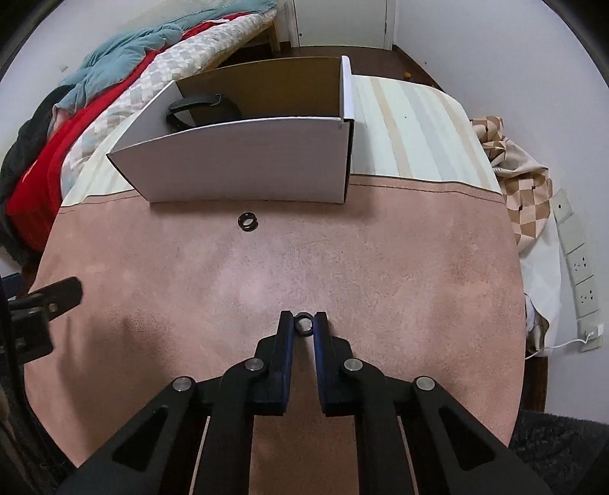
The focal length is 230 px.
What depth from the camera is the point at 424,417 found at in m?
0.049

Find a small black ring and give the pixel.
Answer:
[304, 323]

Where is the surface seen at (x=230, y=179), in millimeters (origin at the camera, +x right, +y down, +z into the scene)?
(-48, -53, 145)

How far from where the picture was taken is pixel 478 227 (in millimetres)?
141

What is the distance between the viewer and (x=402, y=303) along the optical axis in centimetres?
12.6

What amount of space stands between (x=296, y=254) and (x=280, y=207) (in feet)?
0.125

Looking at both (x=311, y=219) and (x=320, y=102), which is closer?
(x=311, y=219)

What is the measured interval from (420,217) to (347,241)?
0.057 meters

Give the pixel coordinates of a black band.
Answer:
(198,110)

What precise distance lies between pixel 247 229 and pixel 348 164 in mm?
78

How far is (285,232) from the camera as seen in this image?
15.2 cm

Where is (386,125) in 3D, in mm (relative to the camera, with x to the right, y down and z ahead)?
(83, -131, 193)

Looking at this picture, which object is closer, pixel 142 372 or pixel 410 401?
pixel 410 401

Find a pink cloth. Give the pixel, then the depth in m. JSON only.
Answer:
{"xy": [380, 266], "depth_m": 0.137}

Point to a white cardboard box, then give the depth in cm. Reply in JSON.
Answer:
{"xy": [243, 160], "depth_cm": 12.8}

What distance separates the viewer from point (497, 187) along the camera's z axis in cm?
15.6

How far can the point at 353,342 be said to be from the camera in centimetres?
12.0

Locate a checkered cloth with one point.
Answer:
[525, 182]

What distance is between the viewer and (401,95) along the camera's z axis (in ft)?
0.712

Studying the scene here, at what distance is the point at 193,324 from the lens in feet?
0.431

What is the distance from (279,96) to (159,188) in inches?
5.48

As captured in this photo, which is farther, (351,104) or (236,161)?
(236,161)
